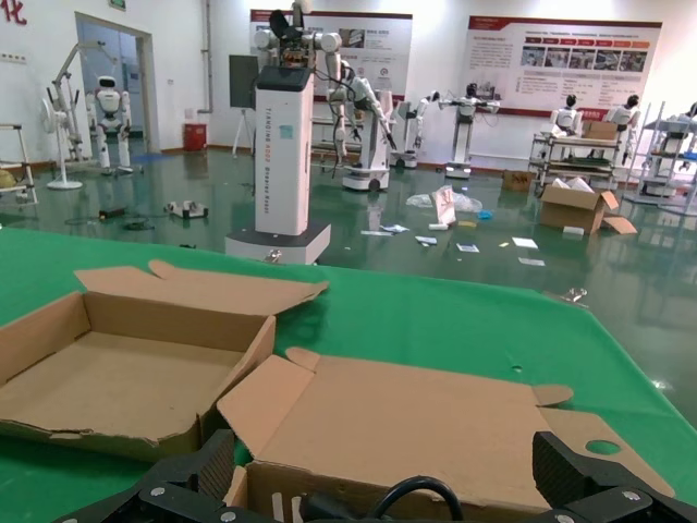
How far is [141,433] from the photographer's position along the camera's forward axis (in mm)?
372

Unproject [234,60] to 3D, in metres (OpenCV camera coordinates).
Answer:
(-1.856, -3.252, 6.777)

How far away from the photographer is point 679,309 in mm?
2777

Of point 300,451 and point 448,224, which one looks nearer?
point 300,451

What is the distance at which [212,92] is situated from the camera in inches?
282.86

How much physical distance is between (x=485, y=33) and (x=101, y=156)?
18.863 ft

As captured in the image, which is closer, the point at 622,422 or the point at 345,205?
the point at 622,422

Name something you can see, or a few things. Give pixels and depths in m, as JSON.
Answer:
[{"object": "lid", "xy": [437, 421], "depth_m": 0.375}]

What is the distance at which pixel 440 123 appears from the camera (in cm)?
687.5

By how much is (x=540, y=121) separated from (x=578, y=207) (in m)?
2.727

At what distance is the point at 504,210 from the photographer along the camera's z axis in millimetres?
5188

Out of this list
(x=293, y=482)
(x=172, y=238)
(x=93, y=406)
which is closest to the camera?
(x=293, y=482)

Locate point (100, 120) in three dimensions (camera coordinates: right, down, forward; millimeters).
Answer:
(-3081, -1768, 5204)

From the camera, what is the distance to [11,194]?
414.2cm

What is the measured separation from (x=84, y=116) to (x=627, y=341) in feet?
19.922

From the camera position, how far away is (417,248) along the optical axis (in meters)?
3.539

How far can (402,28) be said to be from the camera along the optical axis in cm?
670.1

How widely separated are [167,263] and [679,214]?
680.2 cm
